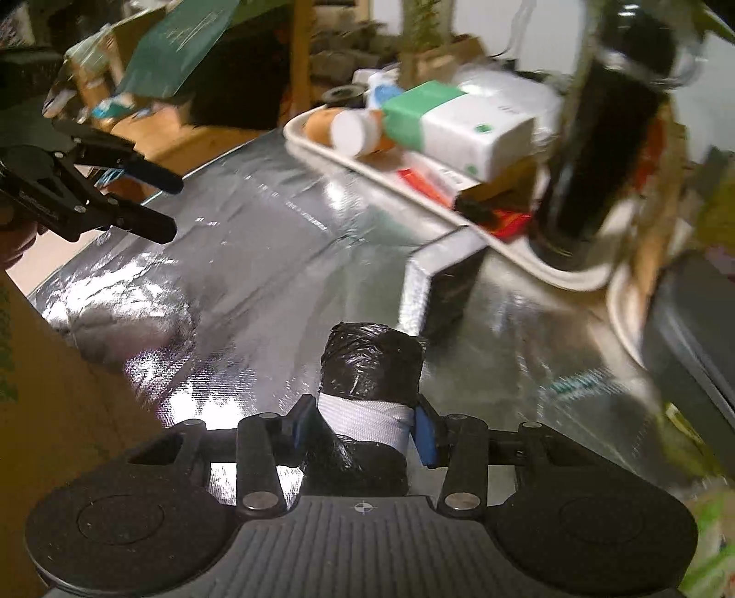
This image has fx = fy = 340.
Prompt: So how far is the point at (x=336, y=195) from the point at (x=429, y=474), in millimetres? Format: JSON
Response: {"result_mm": 280}

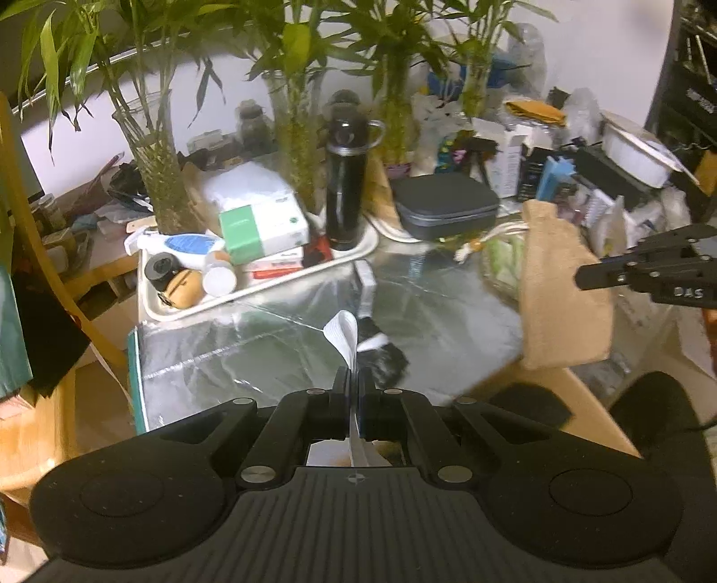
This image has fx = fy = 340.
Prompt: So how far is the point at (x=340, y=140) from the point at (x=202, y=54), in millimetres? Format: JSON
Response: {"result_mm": 314}

